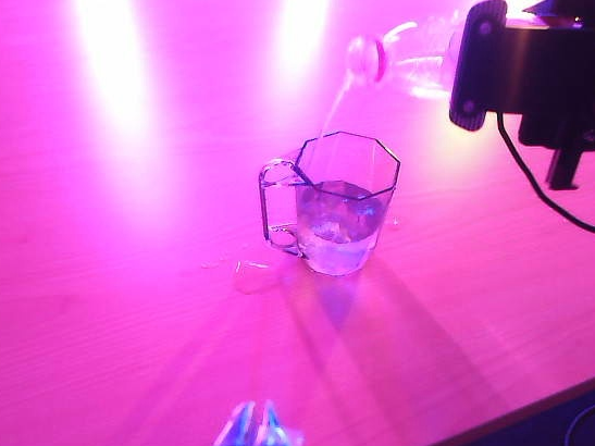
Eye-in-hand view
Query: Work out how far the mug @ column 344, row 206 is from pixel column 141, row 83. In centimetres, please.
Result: 38.7 cm.
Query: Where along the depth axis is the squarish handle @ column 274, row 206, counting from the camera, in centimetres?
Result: 48.6 cm.
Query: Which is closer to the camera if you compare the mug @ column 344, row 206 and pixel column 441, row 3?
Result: The mug @ column 344, row 206.
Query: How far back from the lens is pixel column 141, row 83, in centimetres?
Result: 62.4 cm.
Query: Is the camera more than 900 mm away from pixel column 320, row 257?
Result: No.
